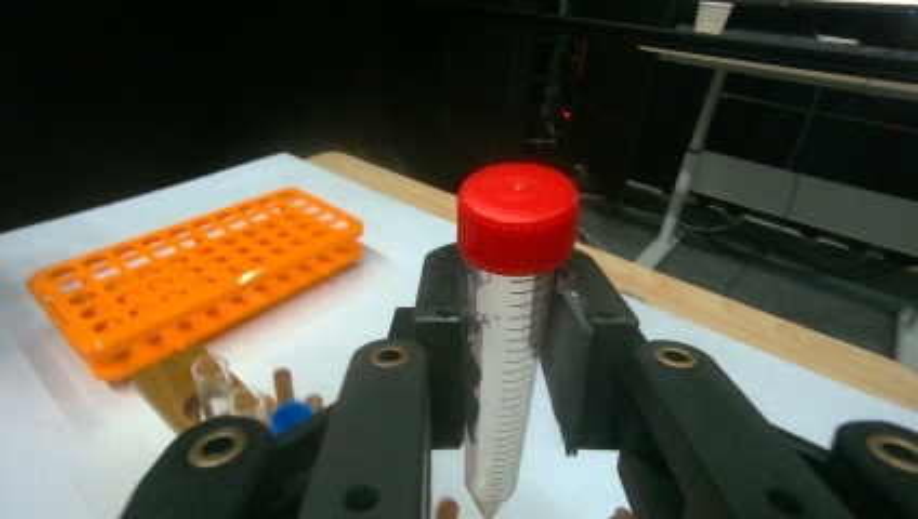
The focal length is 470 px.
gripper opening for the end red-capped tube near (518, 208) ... 1.8 cm
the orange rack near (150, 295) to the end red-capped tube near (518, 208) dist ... 37.2 cm
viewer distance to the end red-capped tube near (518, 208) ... 6.7 cm
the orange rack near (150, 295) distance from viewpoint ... 35.0 cm
